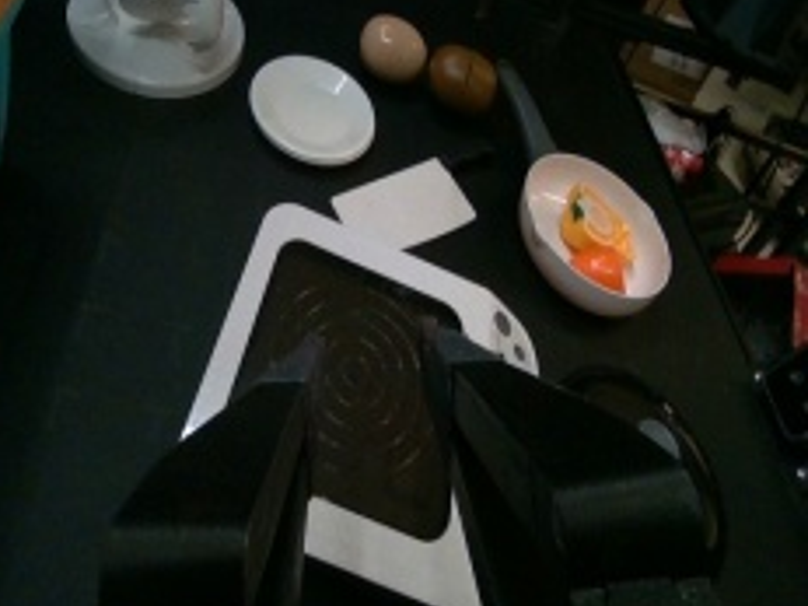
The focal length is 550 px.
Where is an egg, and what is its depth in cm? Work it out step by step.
Position in the image: (393, 50)
Opposite edges: (362, 49), (424, 49)
Size in pixels = 424 - 362 = 62 px
Physical size ≈ 5.3 cm
Distance = focal length × physical size / size in pixels = 550 × 5.3 / 62 = 47.0 cm
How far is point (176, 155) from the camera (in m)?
0.37
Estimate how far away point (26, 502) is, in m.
0.24
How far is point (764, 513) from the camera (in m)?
0.35
